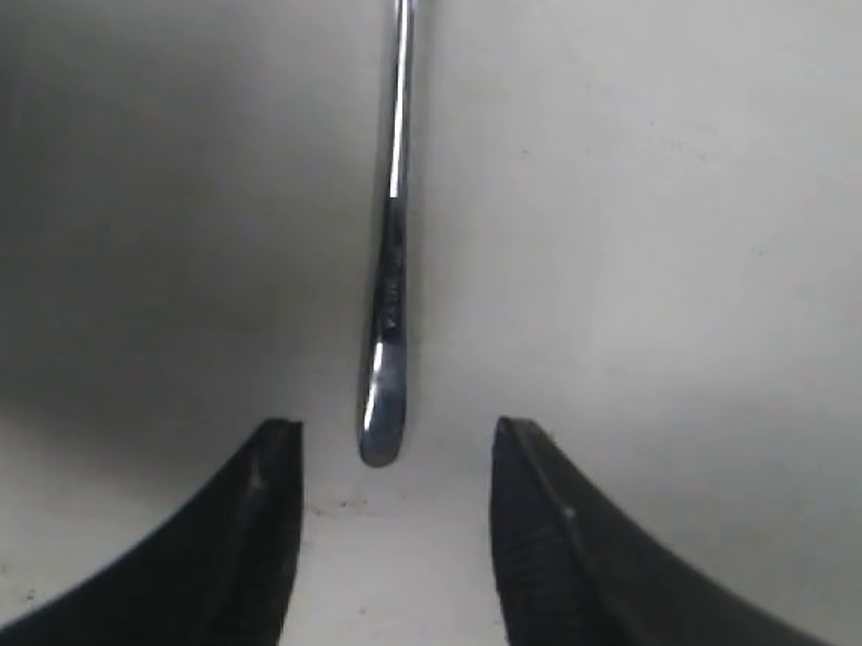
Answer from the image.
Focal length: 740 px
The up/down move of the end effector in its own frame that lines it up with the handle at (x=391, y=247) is 2 cm up.
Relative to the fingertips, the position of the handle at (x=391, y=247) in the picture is higher.
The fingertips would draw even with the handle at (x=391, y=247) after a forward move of 5 cm.
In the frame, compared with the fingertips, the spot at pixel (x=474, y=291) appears higher.
